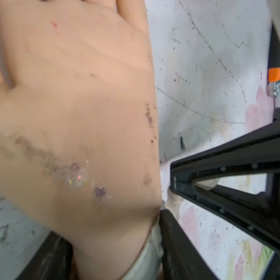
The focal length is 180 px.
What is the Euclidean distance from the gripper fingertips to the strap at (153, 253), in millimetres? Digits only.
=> 23
